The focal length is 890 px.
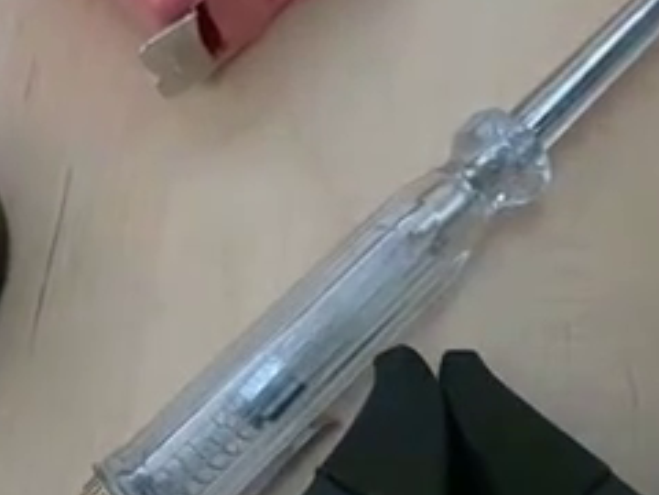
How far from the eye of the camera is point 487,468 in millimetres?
78

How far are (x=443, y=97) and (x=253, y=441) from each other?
0.053 meters

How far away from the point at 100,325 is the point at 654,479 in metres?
0.072

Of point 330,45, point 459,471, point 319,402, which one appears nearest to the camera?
point 459,471

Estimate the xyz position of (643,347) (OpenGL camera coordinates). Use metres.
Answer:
(0.039, -0.012, -0.108)

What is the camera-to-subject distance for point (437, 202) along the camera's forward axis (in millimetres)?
111

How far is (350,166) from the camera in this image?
0.398 ft

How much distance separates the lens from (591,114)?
120mm

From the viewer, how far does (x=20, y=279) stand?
12.1 cm

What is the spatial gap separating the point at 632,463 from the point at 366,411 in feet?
0.120

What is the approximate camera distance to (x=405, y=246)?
10.9 centimetres

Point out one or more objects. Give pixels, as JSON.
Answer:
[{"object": "clear screwdriver", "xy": [383, 287]}]

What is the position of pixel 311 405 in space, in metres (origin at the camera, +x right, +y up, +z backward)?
(-0.002, -0.019, -0.106)

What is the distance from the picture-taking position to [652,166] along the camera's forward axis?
11.6 cm

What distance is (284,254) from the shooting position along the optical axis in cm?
11.8

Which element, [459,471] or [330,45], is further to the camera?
[330,45]

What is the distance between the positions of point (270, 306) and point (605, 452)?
0.045 meters

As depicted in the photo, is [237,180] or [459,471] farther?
[237,180]
